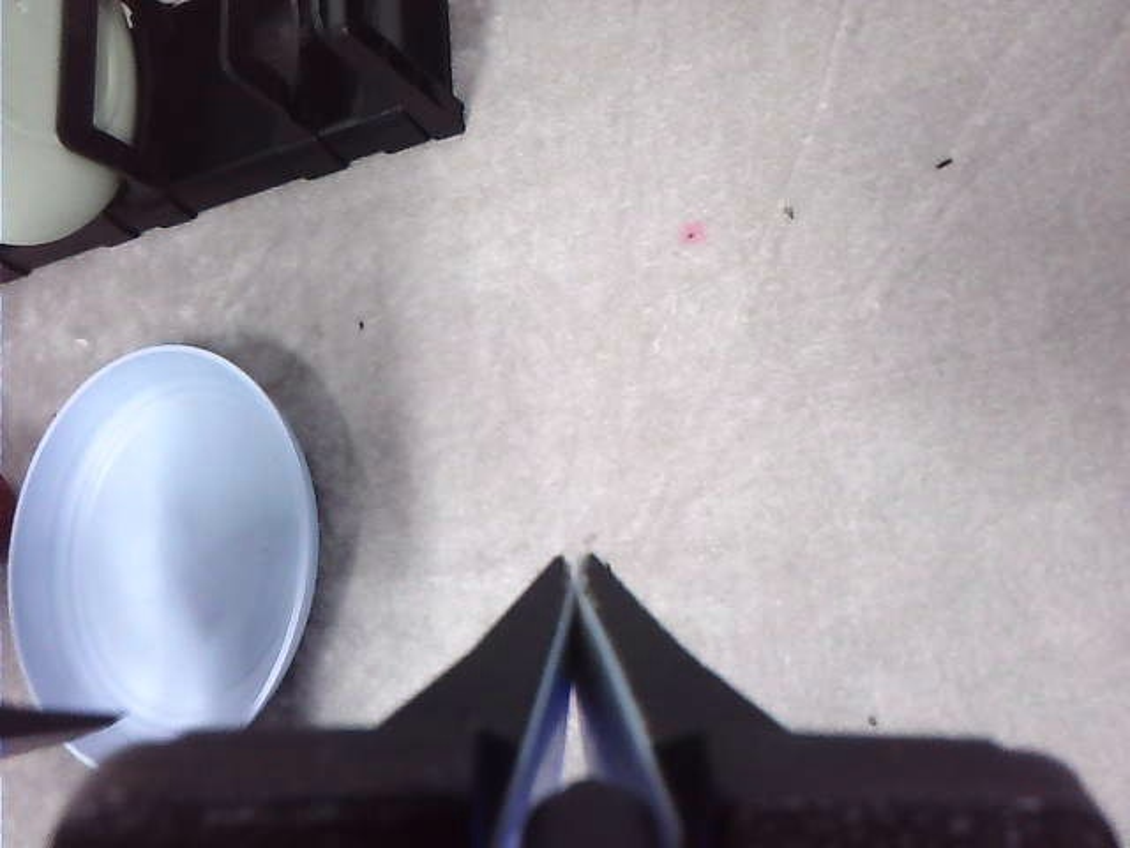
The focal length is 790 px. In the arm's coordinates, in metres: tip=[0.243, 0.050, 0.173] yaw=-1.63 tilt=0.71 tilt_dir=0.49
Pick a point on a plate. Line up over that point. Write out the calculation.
Plate: pixel (163, 560)
Where the gripper would land: (766, 591)
Gap right in the picture ≈ -0.301 m
Gap up in the picture ≈ 0.015 m
Picture right, in the arm's axes = (cos(yaw), sin(yaw)) = (cos(-1.63), sin(-1.63)) = (-0.059, -0.998)
Picture up, in the arm's axes = (-sin(yaw), cos(yaw)) = (0.998, -0.059)
Move = gap right × picture right + gap up × picture up = -0.301 × (-0.059, -0.998) + 0.015 × (0.998, -0.059) = (0.033, 0.300) m
New position = tip + move = (0.243, 0.050) + (0.033, 0.300) = (0.276, 0.350) m
Length of the move = √(0.033² + 0.300²) = 0.302 m
Lined up before moving (within 0.02 m)? 0.302 ≥ 0.02, so no
